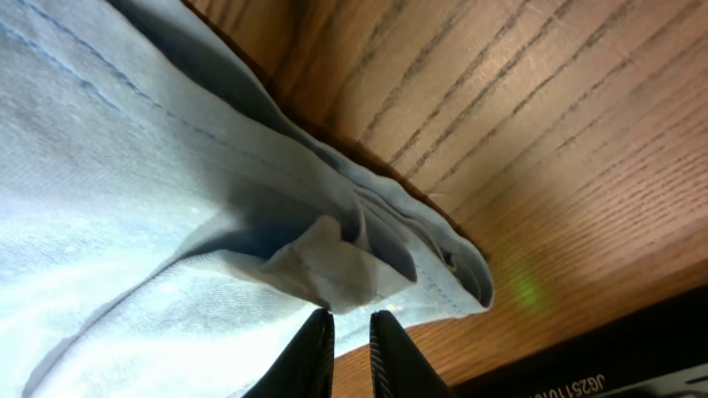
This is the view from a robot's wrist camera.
lens-to-point at (549, 69) distance: 8.7cm
the point at (72, 349) depth: 17.0cm
depth difference (the point at (279, 242) farther than the point at (153, 84)): 3.7cm
